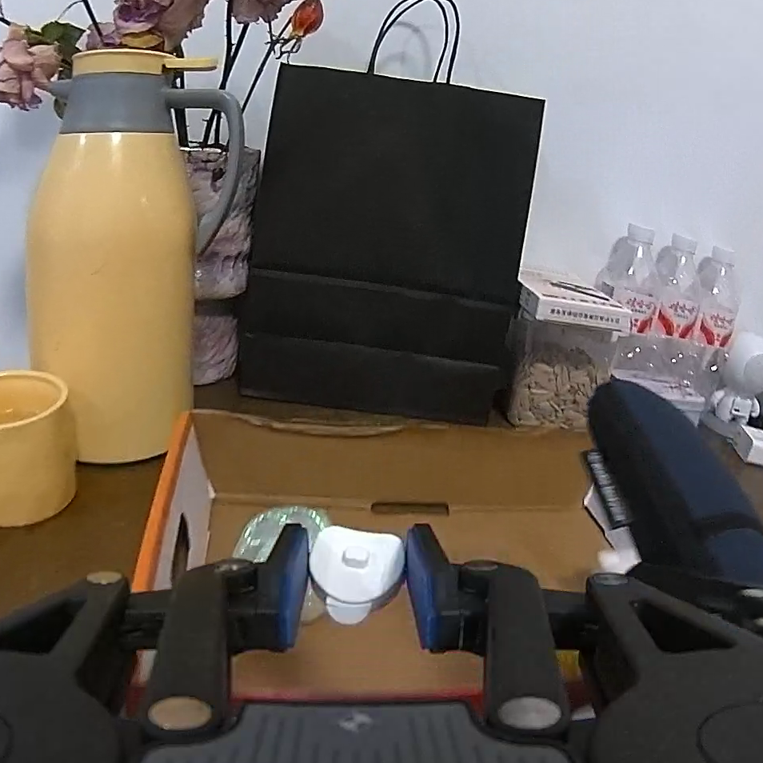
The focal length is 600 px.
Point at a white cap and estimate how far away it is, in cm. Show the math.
Position in the image: (357, 566)
Endpoints: (348, 624), (362, 530)
Apparent span = √((362 − 348)² + (624 − 530)²) = 95 px
True span ≈ 2.3 cm
Depth = focal length × true span / apparent span = 600 × 2.3 / 95 = 14.5 cm
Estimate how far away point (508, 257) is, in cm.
53.0
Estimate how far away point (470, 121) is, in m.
0.491
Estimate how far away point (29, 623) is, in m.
0.078
